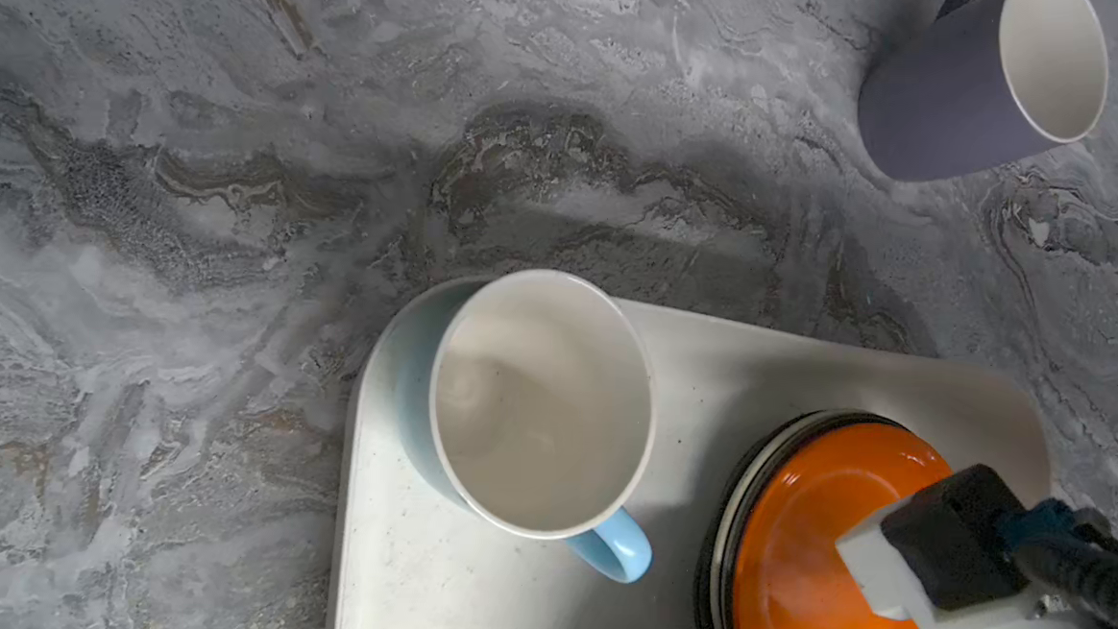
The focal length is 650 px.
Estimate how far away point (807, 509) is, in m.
0.327
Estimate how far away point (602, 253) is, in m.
0.345
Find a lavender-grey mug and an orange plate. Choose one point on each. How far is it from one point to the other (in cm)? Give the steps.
Lavender-grey mug: pixel (991, 91), depth ~ 33.4 cm
Orange plate: pixel (806, 619), depth ~ 33.2 cm
Gap across the image ~ 27.2 cm
Depth gap = 33.4 - 33.2 = 0.2 cm
Straight-line distance = sqrt(gap across the image**2 + depth gap**2) = sqrt(27.2**2 + 0.2**2) = 27.2 cm
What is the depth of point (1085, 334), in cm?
47.1
